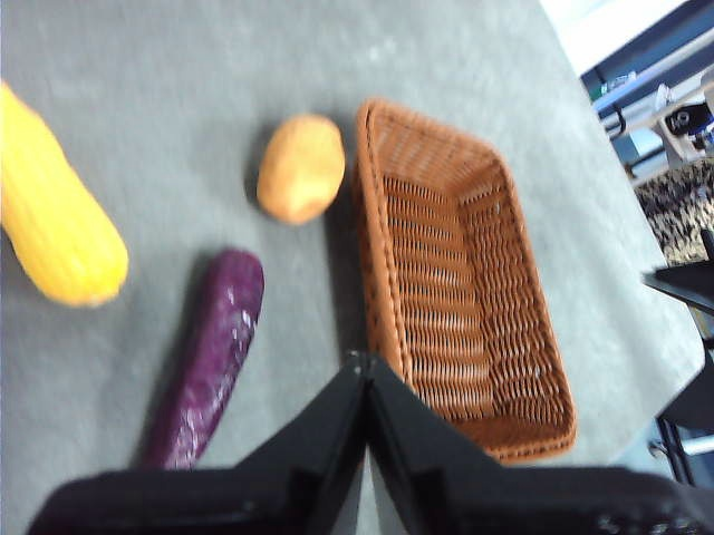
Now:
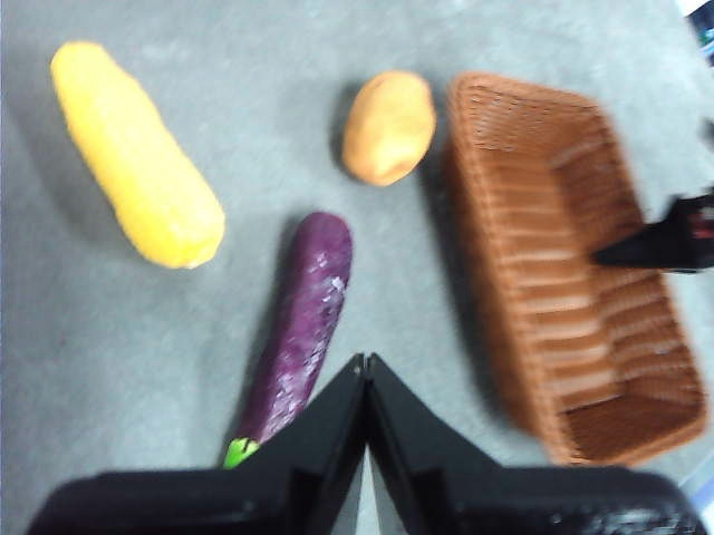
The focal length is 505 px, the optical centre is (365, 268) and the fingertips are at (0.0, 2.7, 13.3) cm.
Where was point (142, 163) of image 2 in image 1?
[44, 199]
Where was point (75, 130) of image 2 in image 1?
out of view
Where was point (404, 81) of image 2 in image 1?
[318, 127]
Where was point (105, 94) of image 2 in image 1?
[7, 130]
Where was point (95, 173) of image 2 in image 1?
out of view
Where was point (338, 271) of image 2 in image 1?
[249, 306]
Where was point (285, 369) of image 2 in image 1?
[190, 404]
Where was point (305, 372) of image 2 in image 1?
[211, 407]
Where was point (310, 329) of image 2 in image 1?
[218, 363]
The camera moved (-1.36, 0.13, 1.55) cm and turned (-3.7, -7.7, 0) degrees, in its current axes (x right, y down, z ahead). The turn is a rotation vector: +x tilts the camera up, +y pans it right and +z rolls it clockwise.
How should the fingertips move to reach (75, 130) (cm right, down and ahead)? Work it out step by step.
In image 1: out of view, so can't triangulate
Depth by eye ≈ 26.5 cm
Right of the camera = (x − centre x) × depth ÷ focal length = (75 − 365) × 26.5 ÷ 505 = -15.2 cm
Down from the camera = (y − centre y) × depth ÷ focal length = (130 − 268) × 26.5 ÷ 505 = -7.2 cm
Offset = (right, down, depth) − fingertips = (-15.2, -7.2, 26.5) − (0.0, 2.7, 13.3) = (-15.2, -9.9, 13.2) cm
Between the fingers? no
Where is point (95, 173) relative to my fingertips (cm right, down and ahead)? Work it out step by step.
In image 1: out of view, so can't triangulate
Depth by eye ≈ 26.5 cm
Right of the camera ≈ -14.0 cm
Down from the camera ≈ -4.9 cm
Offset = (right, down, depth) − fingertips = (-14.0, -4.9, 26.5) − (0.0, 2.7, 13.3) = (-14.0, -7.6, 13.2) cm
Between the fingers? no
